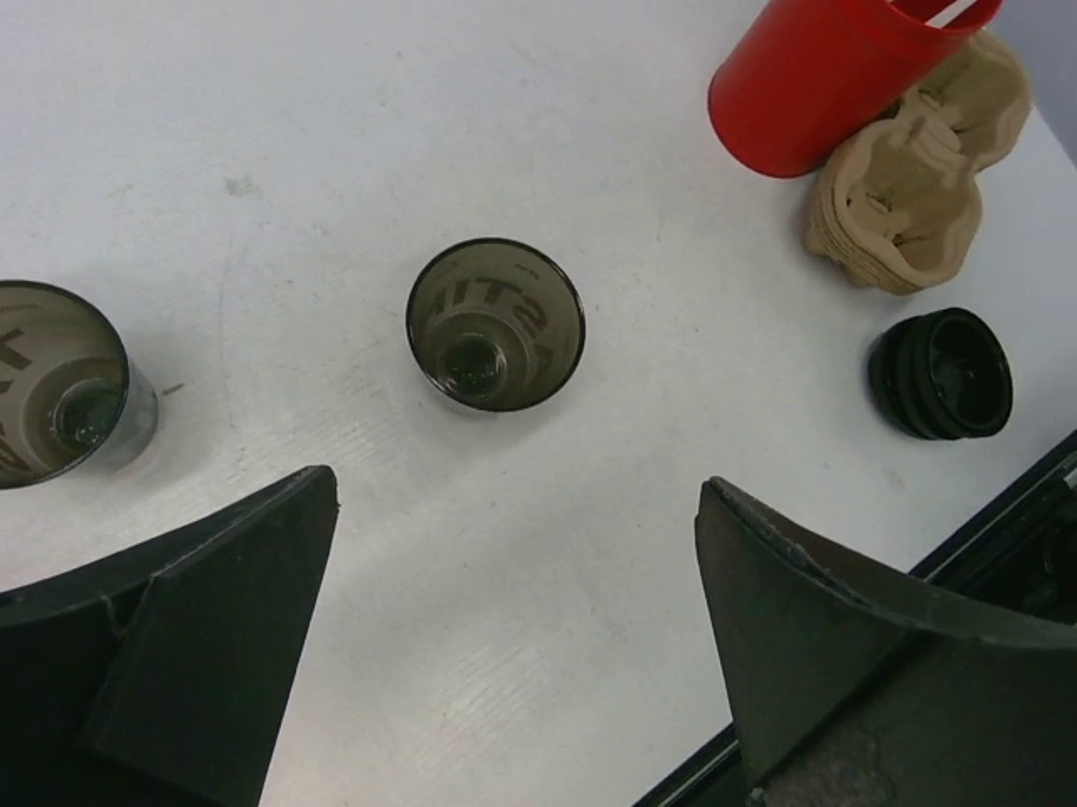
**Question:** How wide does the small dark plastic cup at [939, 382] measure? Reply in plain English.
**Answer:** It's about 94 millimetres across.

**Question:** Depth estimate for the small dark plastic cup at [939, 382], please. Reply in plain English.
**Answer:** Approximately 453 millimetres.

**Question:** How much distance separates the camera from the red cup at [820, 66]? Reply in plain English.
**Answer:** Approximately 391 millimetres.

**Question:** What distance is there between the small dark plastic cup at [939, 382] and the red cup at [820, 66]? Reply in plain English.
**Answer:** Approximately 225 millimetres.

